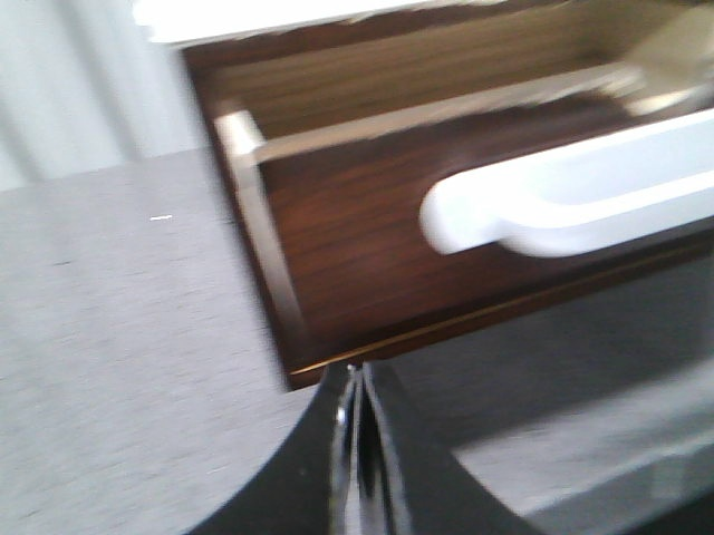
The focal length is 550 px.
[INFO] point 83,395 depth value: 378 mm
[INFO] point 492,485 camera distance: 279 mm
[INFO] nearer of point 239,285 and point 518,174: point 518,174
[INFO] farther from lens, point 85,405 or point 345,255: point 85,405
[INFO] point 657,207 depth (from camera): 175 mm
